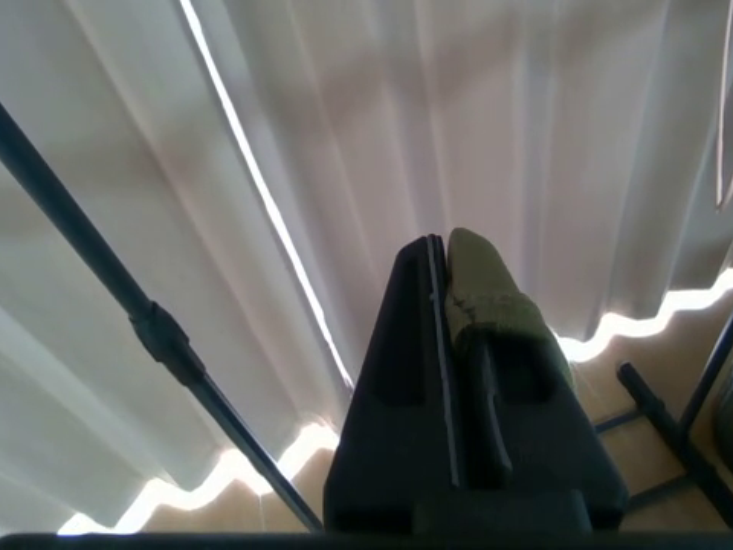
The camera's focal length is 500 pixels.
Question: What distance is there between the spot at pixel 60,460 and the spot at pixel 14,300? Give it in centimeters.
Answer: 42.1 centimeters

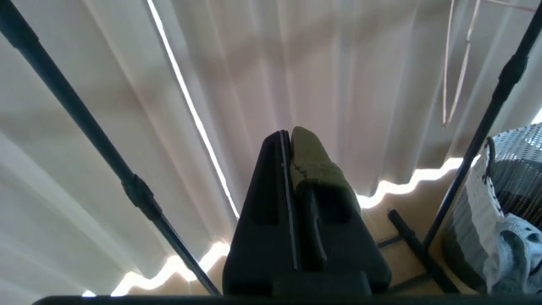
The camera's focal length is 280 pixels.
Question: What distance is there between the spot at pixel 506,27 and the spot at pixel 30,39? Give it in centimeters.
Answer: 110.9 centimeters

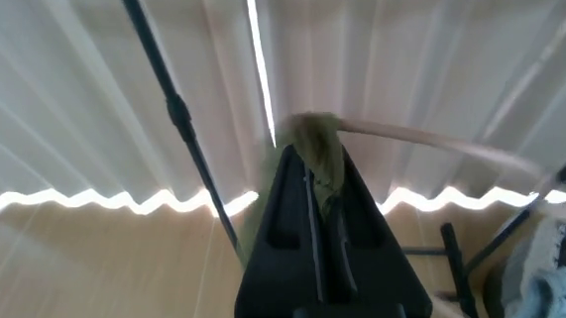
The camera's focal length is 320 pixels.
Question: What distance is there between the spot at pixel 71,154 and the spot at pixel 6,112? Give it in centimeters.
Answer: 22.1 centimeters

